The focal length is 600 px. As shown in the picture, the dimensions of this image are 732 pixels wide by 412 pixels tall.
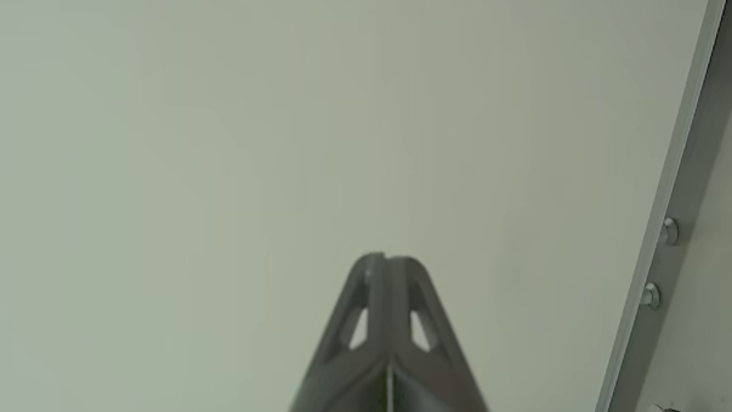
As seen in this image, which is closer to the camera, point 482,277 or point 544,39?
point 544,39

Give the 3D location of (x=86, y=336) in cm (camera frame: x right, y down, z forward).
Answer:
(-34.2, 16.0, 72.4)

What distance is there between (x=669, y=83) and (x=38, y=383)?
84.0 cm

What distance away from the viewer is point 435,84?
636mm

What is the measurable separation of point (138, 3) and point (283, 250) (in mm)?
304

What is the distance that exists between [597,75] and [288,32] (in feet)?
1.091

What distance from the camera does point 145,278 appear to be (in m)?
0.698

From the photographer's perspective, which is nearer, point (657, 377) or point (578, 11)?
point (578, 11)

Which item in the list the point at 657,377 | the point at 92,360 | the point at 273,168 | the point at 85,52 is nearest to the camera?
the point at 85,52

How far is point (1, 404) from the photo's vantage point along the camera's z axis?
76.0cm

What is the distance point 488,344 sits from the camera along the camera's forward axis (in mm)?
799

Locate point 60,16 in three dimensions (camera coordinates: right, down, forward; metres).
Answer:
(-0.290, -0.179, 0.564)

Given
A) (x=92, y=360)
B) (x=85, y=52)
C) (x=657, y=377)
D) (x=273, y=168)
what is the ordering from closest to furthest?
(x=85, y=52)
(x=273, y=168)
(x=92, y=360)
(x=657, y=377)

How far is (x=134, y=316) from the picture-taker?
719mm

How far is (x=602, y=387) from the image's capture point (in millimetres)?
854

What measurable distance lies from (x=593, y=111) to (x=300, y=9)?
1.103 feet

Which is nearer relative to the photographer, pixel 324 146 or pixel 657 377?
pixel 324 146

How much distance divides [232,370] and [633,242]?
0.537 m

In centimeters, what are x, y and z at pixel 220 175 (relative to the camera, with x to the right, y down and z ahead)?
(-15.9, -3.3, 65.4)

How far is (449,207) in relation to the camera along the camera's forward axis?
27.62 inches

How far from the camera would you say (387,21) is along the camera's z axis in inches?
23.72

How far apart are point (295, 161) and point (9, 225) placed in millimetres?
323

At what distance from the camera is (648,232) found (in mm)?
742
